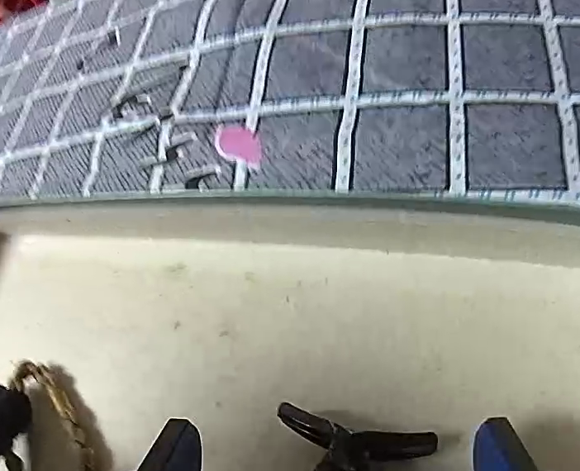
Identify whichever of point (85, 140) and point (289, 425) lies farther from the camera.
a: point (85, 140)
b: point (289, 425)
a
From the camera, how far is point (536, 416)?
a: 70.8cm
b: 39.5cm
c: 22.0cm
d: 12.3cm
d
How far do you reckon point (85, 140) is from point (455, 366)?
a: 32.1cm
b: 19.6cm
b
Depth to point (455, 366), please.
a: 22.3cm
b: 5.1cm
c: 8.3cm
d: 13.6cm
d
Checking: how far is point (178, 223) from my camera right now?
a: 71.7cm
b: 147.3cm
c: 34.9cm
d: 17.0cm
d
